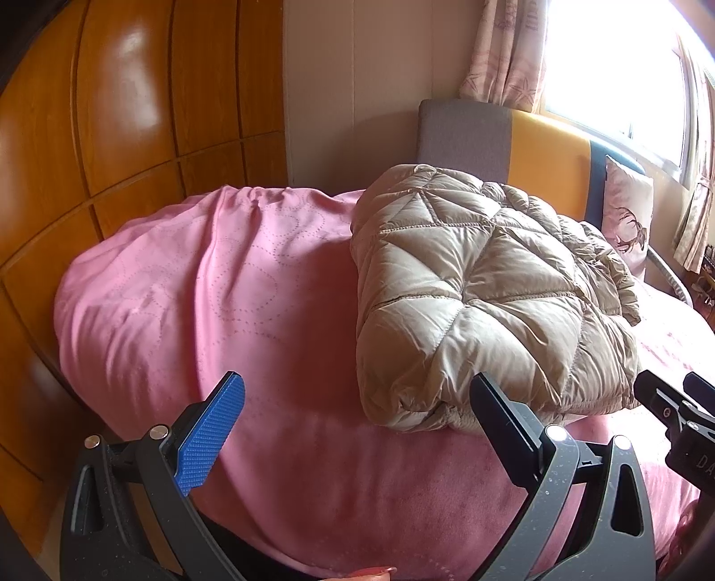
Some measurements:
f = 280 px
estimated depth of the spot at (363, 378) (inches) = 7.3
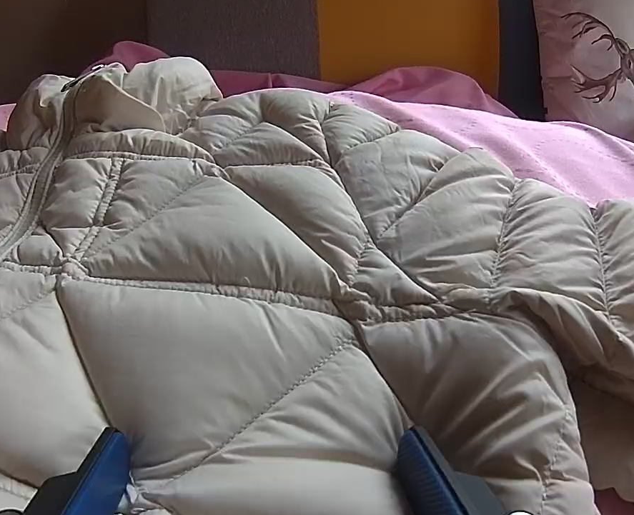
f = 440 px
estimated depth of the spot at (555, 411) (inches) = 3.9
